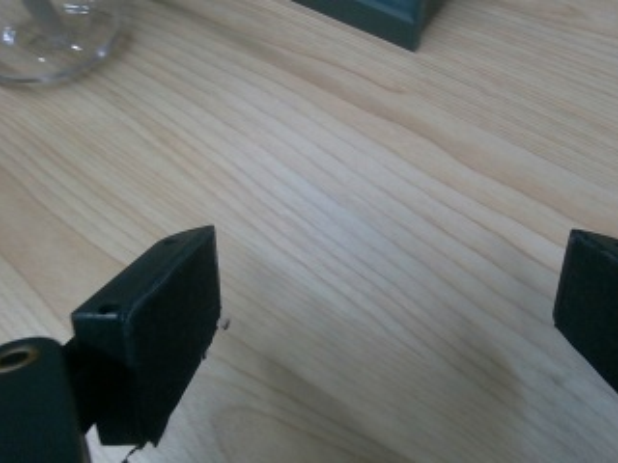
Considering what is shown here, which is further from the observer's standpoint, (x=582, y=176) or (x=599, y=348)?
(x=582, y=176)

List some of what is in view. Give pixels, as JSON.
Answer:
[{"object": "basket", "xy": [375, 18]}]

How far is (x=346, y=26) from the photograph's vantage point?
193mm

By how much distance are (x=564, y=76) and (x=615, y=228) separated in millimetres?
74

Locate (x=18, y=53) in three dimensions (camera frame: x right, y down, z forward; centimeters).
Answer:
(-12.6, -7.8, 19.3)

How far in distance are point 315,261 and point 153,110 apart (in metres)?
0.096

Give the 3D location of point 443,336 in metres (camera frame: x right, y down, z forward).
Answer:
(0.038, 0.030, 0.117)

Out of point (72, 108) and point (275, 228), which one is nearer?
point (275, 228)

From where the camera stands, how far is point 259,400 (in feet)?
0.372

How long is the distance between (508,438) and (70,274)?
13.7cm

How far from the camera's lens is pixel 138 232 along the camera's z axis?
145 millimetres

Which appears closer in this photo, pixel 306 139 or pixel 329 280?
pixel 329 280

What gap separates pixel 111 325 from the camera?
0.064 m

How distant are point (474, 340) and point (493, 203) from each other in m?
0.048

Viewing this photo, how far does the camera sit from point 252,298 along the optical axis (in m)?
0.129

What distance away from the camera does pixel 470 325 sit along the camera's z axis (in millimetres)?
117

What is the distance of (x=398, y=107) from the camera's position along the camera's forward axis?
6.42 inches

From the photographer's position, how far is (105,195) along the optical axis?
0.505 feet
